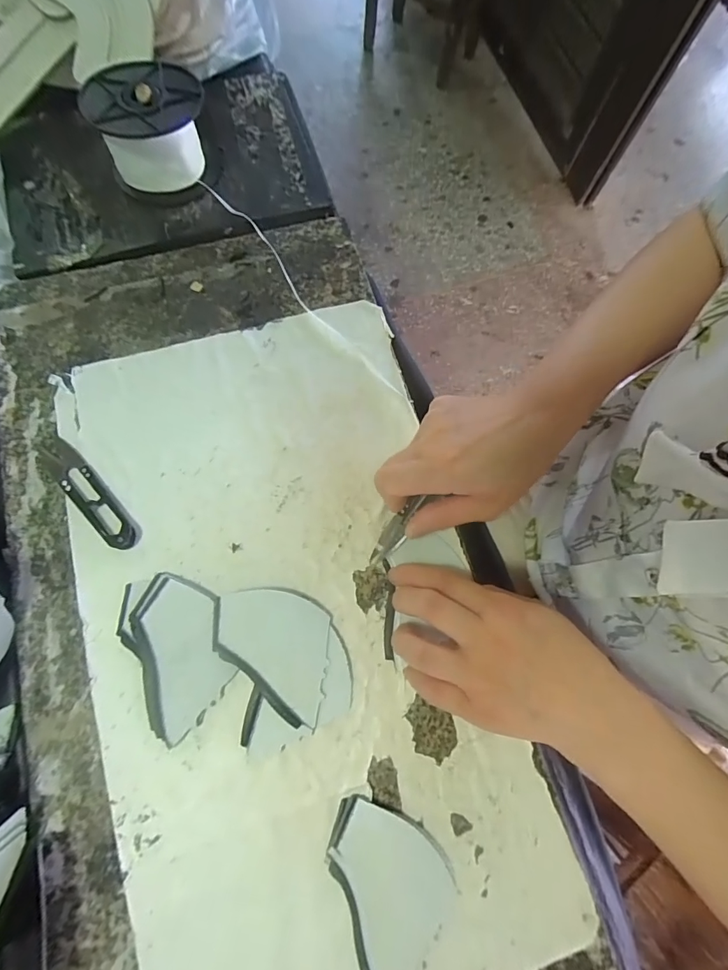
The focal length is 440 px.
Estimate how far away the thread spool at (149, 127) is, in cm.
37.9
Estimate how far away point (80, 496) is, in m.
0.306
